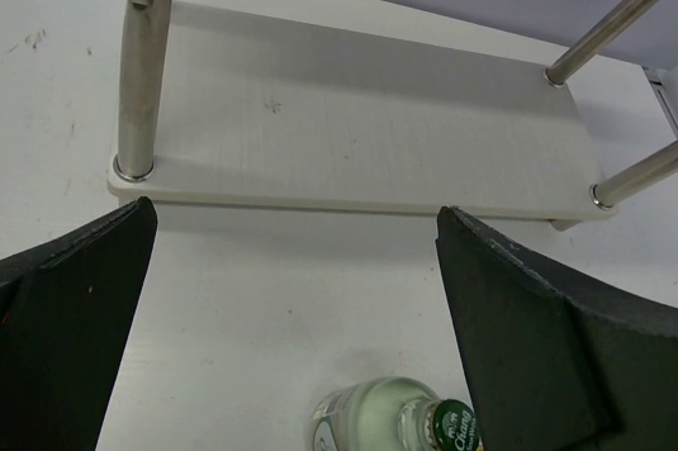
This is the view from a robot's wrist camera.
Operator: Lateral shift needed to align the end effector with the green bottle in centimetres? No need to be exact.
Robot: right: 5 cm
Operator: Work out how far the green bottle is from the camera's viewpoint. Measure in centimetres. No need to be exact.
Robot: 27 cm
